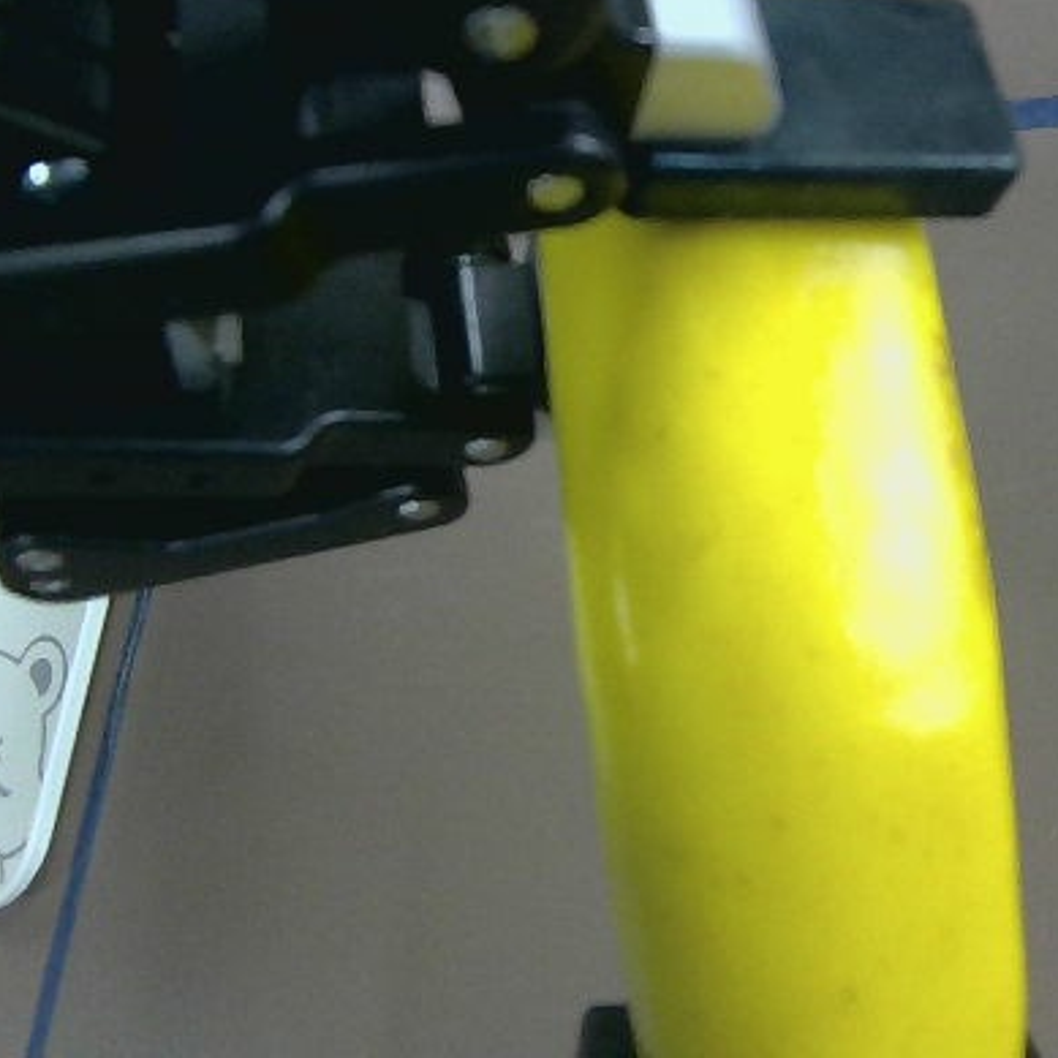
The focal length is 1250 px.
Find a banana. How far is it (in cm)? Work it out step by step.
Position in the image: (776, 534)
Edge pixels: (579, 660), (994, 619)
Size in pixels = √((994 - 579)² + (660 - 619)²) = 417 px
Actual size ≈ 3.9 cm
Depth = focal length · actual size / size in pixels = 1250 · 3.9 / 417 = 11.7 cm
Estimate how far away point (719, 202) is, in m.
0.11
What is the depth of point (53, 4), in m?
0.09
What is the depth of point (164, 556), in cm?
13.9
